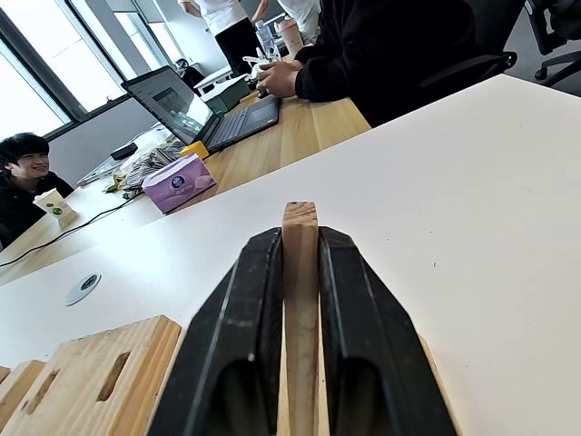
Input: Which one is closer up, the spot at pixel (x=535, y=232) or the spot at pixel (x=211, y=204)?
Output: the spot at pixel (x=535, y=232)
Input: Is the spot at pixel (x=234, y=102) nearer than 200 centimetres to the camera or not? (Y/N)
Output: Y
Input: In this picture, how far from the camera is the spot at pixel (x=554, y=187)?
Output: ~21.4 centimetres
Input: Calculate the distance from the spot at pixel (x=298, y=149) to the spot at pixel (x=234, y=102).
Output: ~84.2 centimetres
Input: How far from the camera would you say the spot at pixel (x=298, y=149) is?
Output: ~54.7 centimetres
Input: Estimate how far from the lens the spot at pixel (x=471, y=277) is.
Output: ~18.8 centimetres
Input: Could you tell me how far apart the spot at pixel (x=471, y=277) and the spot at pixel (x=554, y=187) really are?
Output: ~10.8 centimetres
